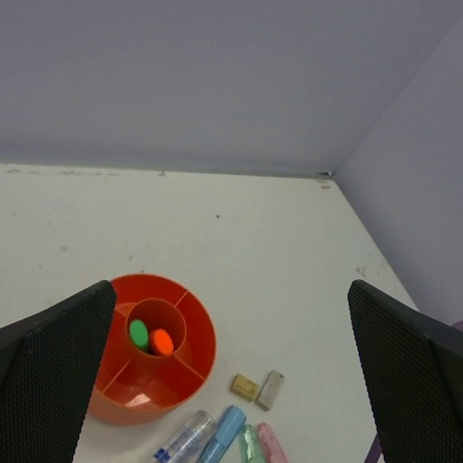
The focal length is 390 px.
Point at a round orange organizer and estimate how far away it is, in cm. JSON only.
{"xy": [194, 306], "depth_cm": 45.7}
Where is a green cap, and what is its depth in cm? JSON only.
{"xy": [139, 332], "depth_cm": 36.5}
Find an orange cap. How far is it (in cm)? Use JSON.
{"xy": [163, 342], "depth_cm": 37.0}
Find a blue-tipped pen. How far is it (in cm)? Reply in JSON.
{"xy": [222, 440], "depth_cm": 45.1}
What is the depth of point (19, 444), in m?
0.09
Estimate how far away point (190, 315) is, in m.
0.46
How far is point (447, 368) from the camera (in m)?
0.08
